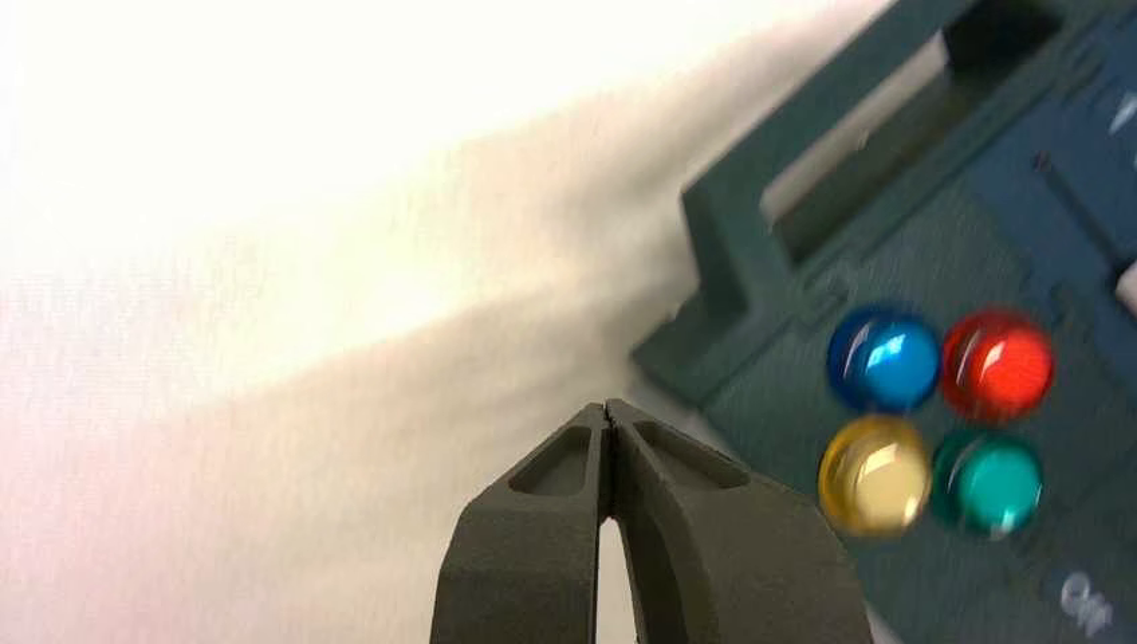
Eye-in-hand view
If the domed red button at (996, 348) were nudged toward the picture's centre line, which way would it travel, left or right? left
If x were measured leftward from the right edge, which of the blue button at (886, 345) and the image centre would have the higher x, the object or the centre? the centre
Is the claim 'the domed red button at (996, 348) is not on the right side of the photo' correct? no
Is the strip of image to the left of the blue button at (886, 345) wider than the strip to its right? yes
